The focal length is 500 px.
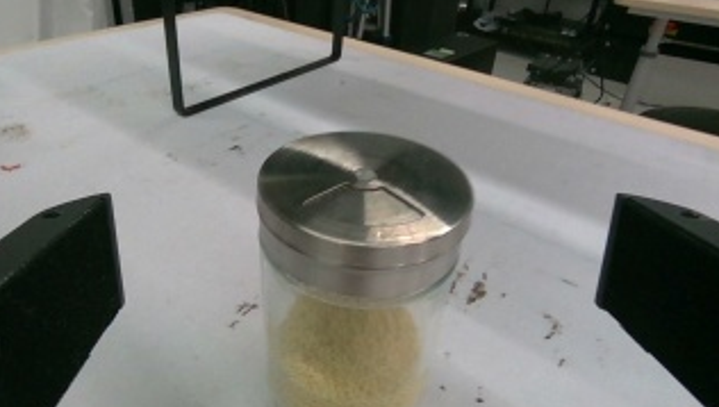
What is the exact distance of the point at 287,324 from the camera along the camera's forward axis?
115 mm

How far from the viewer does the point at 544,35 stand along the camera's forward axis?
9.188 feet

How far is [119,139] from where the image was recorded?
12.63 inches

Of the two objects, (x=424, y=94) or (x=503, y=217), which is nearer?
(x=503, y=217)

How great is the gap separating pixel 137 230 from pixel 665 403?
0.238m

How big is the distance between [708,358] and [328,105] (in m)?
0.346

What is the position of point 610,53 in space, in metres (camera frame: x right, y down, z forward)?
(1.248, -0.753, 2.548)

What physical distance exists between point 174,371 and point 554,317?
0.527 ft

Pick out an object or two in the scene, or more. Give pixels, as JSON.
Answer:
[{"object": "glass shaker jar", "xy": [360, 296]}]

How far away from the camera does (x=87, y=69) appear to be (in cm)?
42.3

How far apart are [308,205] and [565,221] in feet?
0.742

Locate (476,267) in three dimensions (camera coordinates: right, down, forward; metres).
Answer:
(0.056, 0.031, 0.249)

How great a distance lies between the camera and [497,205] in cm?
29.8

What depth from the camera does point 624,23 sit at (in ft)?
8.116

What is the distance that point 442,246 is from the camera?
0.337 feet

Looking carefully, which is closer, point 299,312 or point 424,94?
point 299,312

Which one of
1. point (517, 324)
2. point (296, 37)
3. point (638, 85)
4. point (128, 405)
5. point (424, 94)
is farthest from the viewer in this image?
point (638, 85)

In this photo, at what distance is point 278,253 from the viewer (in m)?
0.104
